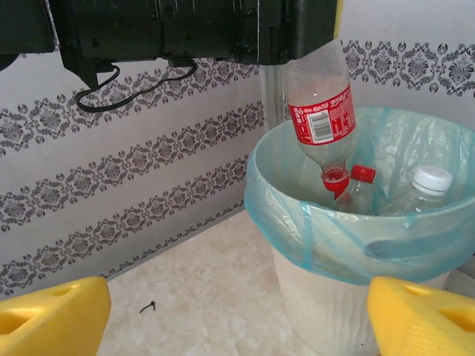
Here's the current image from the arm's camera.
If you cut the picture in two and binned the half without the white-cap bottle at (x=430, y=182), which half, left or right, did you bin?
Left
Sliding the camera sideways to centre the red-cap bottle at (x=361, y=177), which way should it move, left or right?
Right
